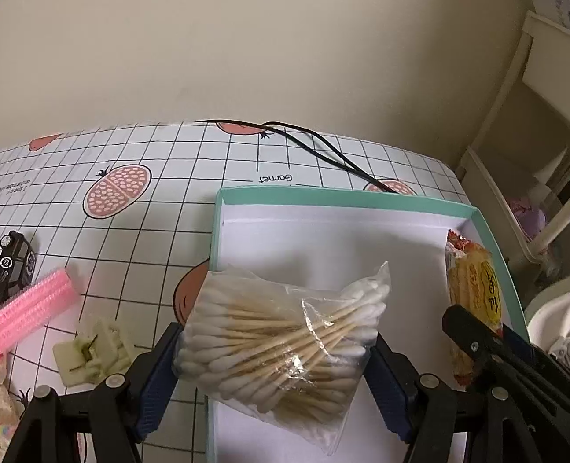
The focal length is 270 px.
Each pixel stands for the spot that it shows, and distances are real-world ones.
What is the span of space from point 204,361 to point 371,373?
64mm

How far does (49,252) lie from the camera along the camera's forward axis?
0.158 metres

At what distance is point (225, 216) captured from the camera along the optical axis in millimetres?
189

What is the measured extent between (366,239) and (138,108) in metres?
0.351

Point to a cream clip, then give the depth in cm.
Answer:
[95, 350], 9.1 cm

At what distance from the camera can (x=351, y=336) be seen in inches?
3.61

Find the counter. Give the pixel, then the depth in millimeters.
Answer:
[165, 183], 217 millimeters

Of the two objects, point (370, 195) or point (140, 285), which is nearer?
point (140, 285)

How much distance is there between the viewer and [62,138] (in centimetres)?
25.3

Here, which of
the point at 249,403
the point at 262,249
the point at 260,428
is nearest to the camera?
the point at 249,403

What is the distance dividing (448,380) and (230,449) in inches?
5.74

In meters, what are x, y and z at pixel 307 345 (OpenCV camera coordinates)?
(0.008, 0.039, 0.088)

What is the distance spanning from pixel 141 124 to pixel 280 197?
0.213m

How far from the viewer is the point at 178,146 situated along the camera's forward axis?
0.825 ft

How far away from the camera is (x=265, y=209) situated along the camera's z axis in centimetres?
19.3

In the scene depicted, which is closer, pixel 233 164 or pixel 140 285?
pixel 140 285

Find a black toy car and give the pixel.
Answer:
(13, 269)

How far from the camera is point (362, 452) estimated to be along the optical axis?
10.9 cm

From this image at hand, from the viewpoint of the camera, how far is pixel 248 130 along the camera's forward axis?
0.920ft

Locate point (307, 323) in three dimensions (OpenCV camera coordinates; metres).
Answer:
(0.008, 0.032, 0.091)

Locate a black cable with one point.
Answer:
(337, 163)

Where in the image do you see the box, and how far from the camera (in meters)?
(359, 200), 0.198 meters
